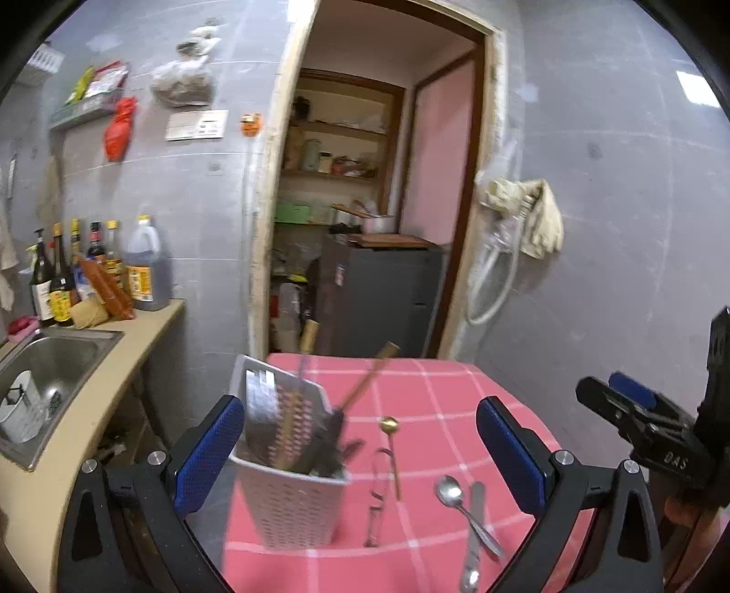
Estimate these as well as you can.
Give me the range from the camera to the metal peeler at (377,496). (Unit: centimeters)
Somewhere near 28.3 cm.

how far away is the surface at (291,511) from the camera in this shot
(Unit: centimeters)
I'd estimate 16.8 cm.

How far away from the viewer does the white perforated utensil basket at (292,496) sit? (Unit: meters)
Estimated at 0.157 m.

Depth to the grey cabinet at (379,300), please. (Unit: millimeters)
Close to 1314 mm.

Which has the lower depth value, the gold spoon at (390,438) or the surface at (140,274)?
the gold spoon at (390,438)

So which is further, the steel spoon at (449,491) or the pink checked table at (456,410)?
Probably the pink checked table.

